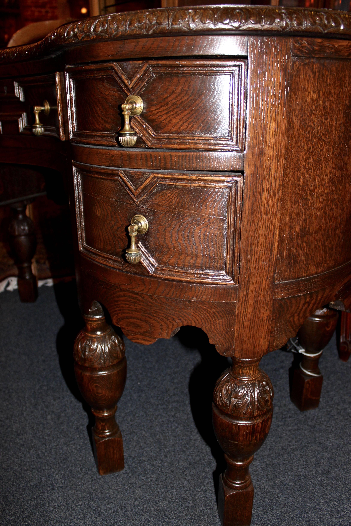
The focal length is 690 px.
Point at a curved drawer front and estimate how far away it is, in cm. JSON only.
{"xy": [165, 100], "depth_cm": 95.2}
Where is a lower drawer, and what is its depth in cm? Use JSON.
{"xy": [170, 218], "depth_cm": 99.8}
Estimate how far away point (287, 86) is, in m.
0.921
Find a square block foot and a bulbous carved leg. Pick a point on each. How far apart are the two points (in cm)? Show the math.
Square block foot: pixel (108, 453), depth ≈ 129.7 cm
Bulbous carved leg: pixel (102, 385), depth ≈ 122.7 cm
Offset across the image ≈ 14.1 cm
Depth offset = 129.7 - 122.7 = 7.0 cm
Total distance = √(offset across the image² + depth offset²) = √(14.1² + 7.0²) = 15.7 cm
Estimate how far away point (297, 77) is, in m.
0.925
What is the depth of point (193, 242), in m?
0.994
